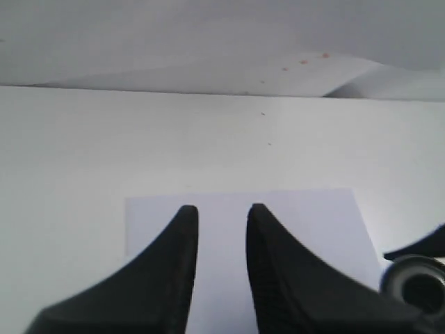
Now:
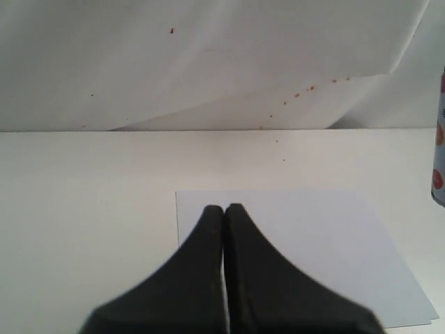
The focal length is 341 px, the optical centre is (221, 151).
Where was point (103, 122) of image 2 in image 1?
[14, 75]
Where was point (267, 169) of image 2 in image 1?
[249, 159]
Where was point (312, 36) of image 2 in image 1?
out of view
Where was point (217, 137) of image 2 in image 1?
[187, 104]
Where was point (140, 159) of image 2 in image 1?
[76, 141]
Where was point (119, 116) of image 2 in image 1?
[40, 69]
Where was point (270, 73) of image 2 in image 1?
[276, 32]
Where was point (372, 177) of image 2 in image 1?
[366, 170]
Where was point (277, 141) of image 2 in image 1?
[263, 114]
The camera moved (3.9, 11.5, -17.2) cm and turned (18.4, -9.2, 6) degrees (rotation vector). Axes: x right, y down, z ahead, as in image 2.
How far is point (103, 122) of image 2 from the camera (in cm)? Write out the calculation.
In image 1: (14, 75)
Lens distortion: small
Corrected for the turn = (14, 75) rotated by (-18.4, 9.2, -6) degrees = (84, 205)
Disparity in y = 205 − 122 = 83 px
Pixels from centre = 205 − 151 = 54 px
Depth = (focal length × move down − pixels from centre × move ahead) / disparity = (341 × 11.5 − 54 × (-17.2)) / 83 = (3921.5 − (-928.8)) / 83 = 4850.3 / 83 = 58.4 cm
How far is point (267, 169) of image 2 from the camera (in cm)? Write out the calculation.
In image 1: (249, 159)
Lens distortion: small
Corrected for the turn = (249, 159) rotated by (-18.4, 9.2, -6) degrees = (316, 269)
Disparity in y = 269 − 169 = 100 px
Pixels from centre = 269 − 151 = 118 px
Depth = (focal length × move down − pixels from centre × move ahead) / disparity = (341 × 11.5 − 118 × (-17.2)) / 100 = (3921.5 − (-2029.6)) / 100 = 5951.1 / 100 = 59.5 cm
